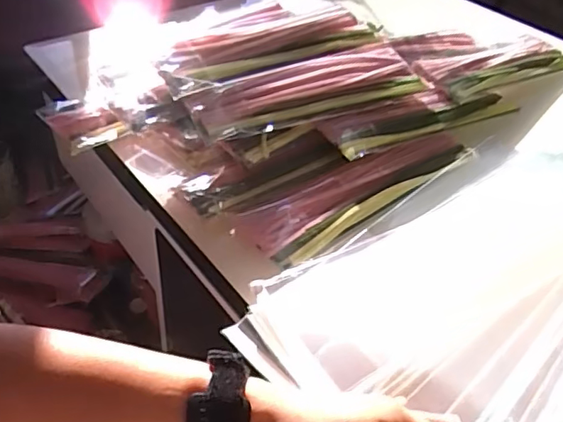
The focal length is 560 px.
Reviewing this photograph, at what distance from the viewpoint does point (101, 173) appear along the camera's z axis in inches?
44.96

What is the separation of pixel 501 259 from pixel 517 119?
29.5 cm

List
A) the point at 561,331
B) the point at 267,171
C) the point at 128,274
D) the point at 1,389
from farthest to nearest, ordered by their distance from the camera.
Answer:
the point at 128,274
the point at 267,171
the point at 561,331
the point at 1,389

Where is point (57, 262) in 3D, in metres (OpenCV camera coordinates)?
(-0.438, 0.099, 1.077)

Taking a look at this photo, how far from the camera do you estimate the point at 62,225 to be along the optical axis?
1103 millimetres

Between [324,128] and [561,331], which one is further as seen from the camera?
[324,128]

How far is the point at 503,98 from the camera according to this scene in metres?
0.783

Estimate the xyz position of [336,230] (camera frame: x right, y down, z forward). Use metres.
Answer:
(0.054, 0.019, 0.563)

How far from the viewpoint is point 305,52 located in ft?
2.231

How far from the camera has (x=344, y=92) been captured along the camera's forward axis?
0.664 meters

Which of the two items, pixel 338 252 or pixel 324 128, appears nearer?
pixel 338 252

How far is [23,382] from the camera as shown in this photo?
309 mm

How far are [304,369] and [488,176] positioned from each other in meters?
0.349

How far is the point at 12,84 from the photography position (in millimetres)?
1377

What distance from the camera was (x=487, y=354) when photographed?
464mm

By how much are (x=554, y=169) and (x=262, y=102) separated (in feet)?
1.143

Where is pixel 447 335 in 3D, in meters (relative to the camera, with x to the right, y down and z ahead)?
(0.137, 0.104, 0.475)

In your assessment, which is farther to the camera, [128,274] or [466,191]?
[128,274]

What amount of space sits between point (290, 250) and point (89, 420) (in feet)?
0.849

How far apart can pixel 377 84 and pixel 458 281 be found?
27.9 cm

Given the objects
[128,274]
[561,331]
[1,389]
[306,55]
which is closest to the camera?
[1,389]

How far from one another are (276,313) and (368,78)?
35.0 cm

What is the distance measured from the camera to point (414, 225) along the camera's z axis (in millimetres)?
580
